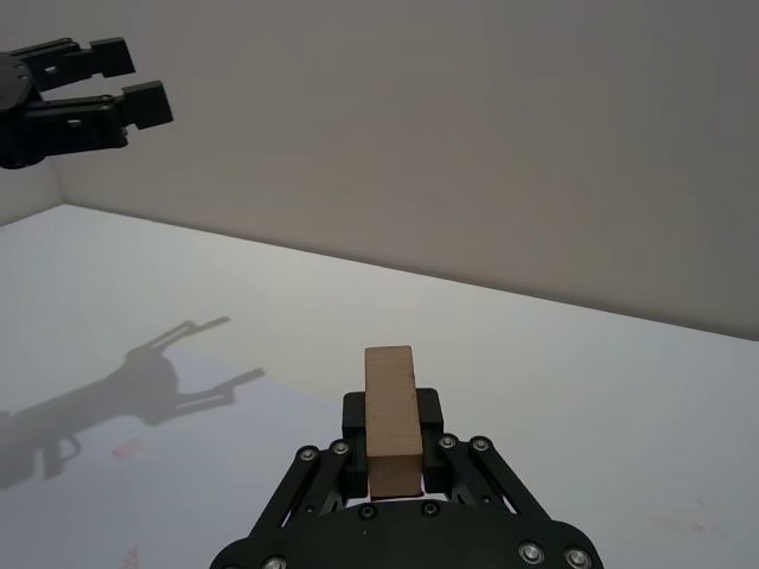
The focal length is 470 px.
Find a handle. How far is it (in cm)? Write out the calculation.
Position in the image: (391, 415)
Endpoints: (364, 424), (421, 421)
Size in pixels = √((421 − 364)² + (424 − 421)²) = 57 px
Real size ≈ 1.8 cm
Depth = focal length × real size / size in pixels = 470 × 1.8 / 57 = 14.8 cm
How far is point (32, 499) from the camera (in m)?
0.28
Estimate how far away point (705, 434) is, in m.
0.29
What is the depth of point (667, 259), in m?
0.37
